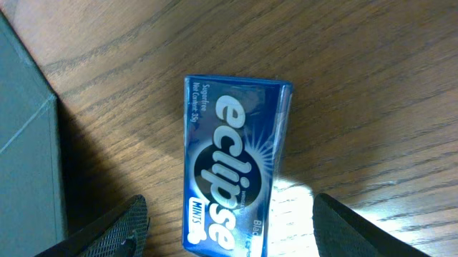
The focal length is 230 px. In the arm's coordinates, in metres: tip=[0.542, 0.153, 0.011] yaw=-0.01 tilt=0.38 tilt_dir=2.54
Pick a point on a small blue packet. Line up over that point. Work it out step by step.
Small blue packet: pixel (236, 106)
Where the gripper would land: (226, 212)
Offset right in the image ~ 0.005 m
Offset up in the image ~ 0.044 m
Image right, in the arm's axes = (cos(yaw), sin(yaw)) = (cos(-0.01), sin(-0.01)) = (1.000, -0.010)
Image up, in the arm's axes = (-sin(yaw), cos(yaw)) = (0.010, 1.000)
Move = offset right * image right + offset up * image up = 0.005 * (1.000, -0.010) + 0.044 * (0.010, 1.000) = (0.005, 0.044) m
Goal = tip + move = (0.542, 0.153) + (0.005, 0.044) = (0.547, 0.197) m
Length of the move = sqrt(0.005**2 + 0.044**2) = 0.044 m
Lined up to begin with (within 0.02 m)? 0.044 >= 0.02, so no
